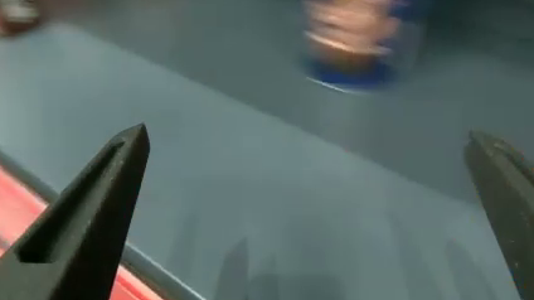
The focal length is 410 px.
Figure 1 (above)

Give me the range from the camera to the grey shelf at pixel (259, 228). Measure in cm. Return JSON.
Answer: {"answer_cm": 20.9}
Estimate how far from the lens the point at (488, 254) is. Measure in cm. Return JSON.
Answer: {"answer_cm": 19.4}
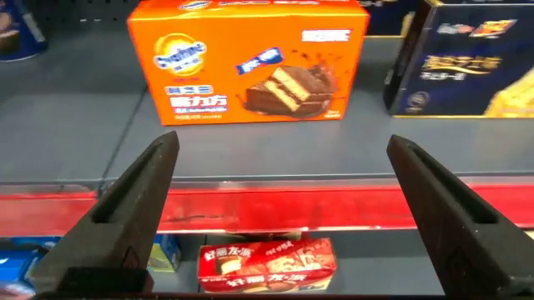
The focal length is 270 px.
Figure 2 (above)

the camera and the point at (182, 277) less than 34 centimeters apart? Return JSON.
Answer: {"answer": false}
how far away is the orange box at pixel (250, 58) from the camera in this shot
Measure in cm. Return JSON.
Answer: {"answer_cm": 21.5}
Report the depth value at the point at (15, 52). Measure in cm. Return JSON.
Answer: {"answer_cm": 34.8}
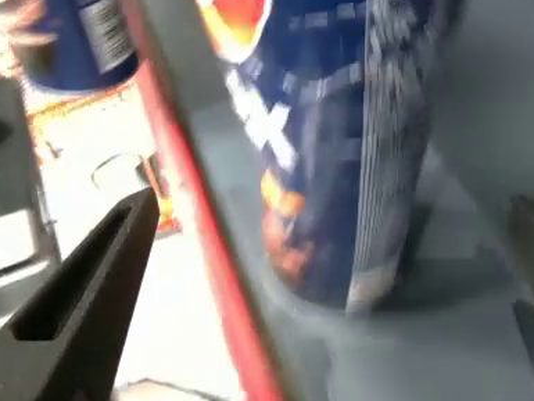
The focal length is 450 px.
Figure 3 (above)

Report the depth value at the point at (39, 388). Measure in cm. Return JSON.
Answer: {"answer_cm": 6.9}
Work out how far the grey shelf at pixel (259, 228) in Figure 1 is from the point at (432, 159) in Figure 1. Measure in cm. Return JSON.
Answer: {"answer_cm": 11.1}
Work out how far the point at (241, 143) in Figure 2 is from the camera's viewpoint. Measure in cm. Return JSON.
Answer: {"answer_cm": 24.7}
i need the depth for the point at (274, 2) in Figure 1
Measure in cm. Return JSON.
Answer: {"answer_cm": 38.1}
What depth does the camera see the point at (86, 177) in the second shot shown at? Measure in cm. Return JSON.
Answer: {"answer_cm": 22.4}
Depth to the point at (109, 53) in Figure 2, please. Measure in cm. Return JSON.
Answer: {"answer_cm": 36.2}
